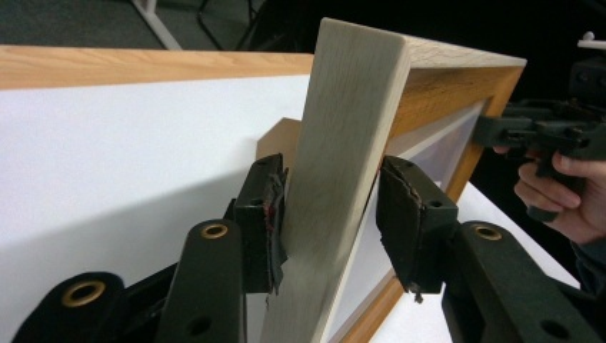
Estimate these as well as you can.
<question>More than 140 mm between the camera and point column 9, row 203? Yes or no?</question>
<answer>yes</answer>
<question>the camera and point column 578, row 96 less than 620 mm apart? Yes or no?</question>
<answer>yes</answer>
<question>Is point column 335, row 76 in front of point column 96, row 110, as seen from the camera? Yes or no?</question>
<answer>yes</answer>
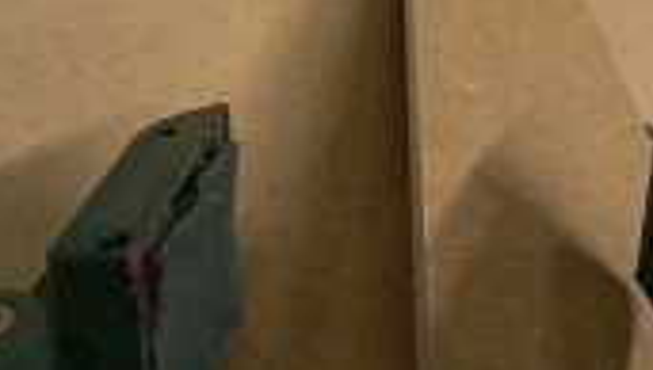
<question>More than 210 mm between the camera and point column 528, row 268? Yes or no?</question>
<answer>no</answer>
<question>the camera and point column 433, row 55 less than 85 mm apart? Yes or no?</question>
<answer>no</answer>
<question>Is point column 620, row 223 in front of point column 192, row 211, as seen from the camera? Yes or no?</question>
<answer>no</answer>
